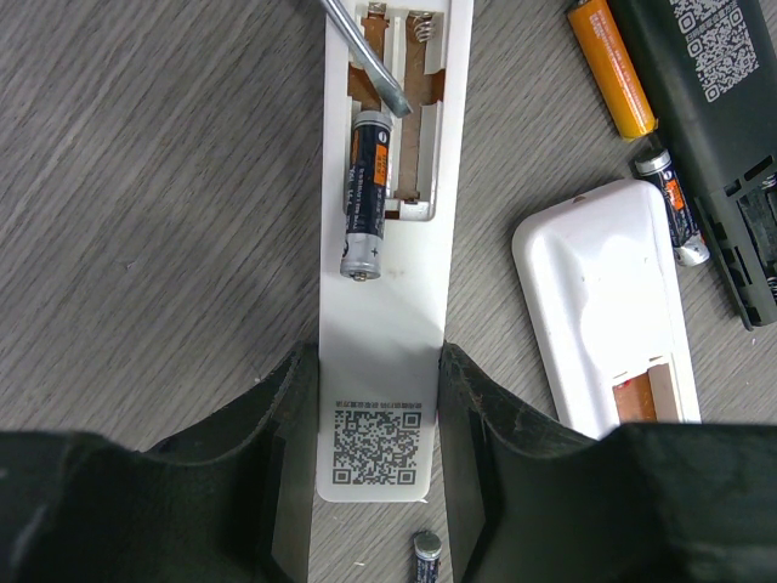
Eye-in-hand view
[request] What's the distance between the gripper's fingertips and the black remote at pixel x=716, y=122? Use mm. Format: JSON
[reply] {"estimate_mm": 125}
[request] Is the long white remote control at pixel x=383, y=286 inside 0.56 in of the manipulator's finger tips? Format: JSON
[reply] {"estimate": false}
